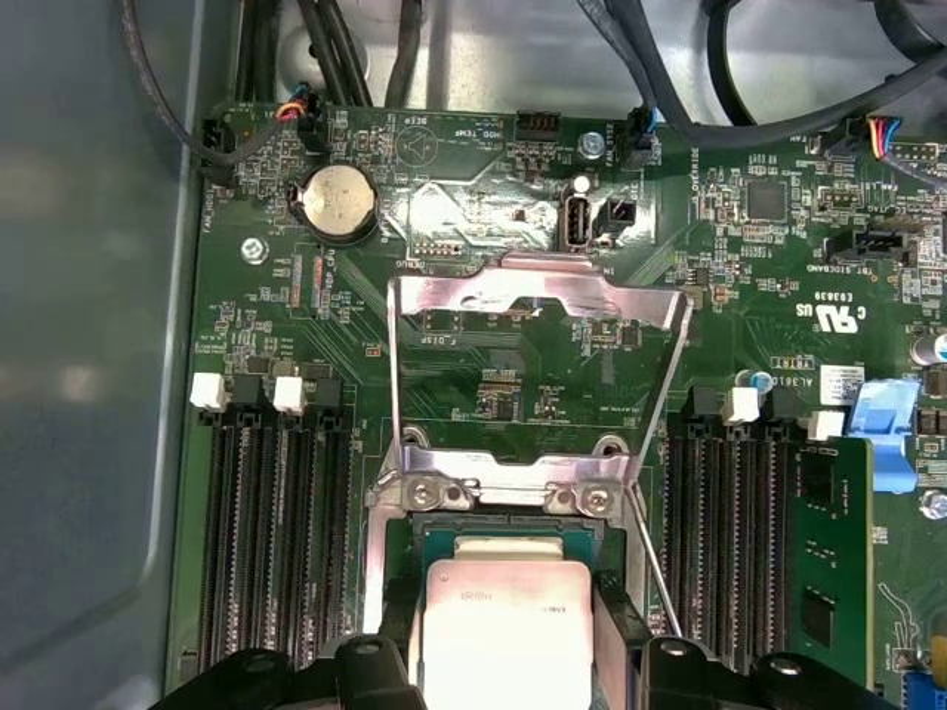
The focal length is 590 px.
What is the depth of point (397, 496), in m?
0.16
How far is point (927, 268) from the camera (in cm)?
16.9
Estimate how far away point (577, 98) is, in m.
0.18
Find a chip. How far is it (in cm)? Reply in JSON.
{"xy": [764, 195], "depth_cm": 16.9}
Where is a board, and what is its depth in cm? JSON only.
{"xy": [530, 380], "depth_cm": 16.4}
